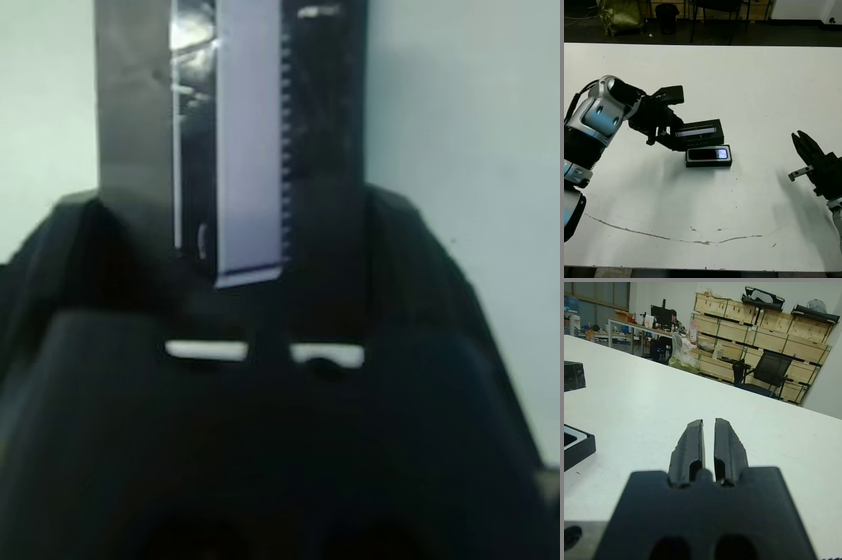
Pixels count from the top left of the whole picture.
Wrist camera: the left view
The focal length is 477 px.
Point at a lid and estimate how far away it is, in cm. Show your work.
Location: (233, 39)
Endpoints: (98, 84), (365, 84)
Size in pixels = 365 − 98 = 267 px
Real size ≈ 5.1 cm
Depth = focal length × real size / size in pixels = 477 × 5.1 / 267 = 9.1 cm
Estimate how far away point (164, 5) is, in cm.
9.0
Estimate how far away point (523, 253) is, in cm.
17.1
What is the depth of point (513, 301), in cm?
17.0
